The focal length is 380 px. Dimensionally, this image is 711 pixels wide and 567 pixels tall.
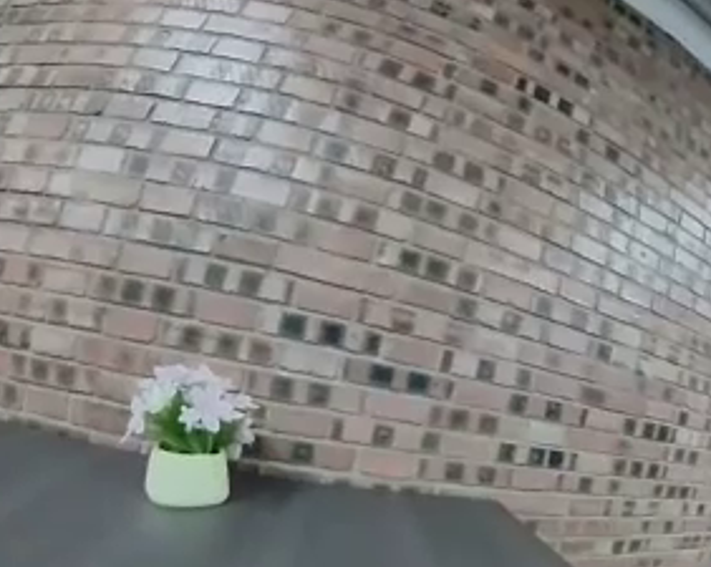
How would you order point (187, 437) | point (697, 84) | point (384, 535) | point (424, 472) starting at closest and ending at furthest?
1. point (384, 535)
2. point (187, 437)
3. point (424, 472)
4. point (697, 84)

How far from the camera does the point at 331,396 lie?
2.499 feet

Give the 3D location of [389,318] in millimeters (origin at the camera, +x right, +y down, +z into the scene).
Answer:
(66, 69, 792)

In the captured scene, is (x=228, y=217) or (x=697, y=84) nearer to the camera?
(x=228, y=217)

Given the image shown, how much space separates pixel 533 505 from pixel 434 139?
88.1 cm

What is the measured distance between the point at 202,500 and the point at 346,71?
85.6 centimetres

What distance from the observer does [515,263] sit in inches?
32.47

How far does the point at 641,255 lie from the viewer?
852 millimetres

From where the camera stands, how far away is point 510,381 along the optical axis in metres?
0.777

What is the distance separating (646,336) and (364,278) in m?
0.745

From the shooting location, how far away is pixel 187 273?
2.609 feet

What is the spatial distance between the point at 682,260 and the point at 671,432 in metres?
0.532

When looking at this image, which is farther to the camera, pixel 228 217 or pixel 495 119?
pixel 495 119

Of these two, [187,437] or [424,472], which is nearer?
[187,437]

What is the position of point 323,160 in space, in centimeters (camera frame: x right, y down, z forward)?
(-7.0, -24.8, 84.3)

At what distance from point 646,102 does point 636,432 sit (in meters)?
1.013

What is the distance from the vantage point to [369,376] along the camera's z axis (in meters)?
0.770

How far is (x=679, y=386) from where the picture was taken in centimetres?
79.0

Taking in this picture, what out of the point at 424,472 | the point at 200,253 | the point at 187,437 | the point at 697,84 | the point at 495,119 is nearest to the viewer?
the point at 187,437

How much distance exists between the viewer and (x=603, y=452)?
752 mm

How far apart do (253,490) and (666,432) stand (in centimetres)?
106.4

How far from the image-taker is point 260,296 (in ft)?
2.598

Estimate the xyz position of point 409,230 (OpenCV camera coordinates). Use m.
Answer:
(0.107, -0.111, 0.826)
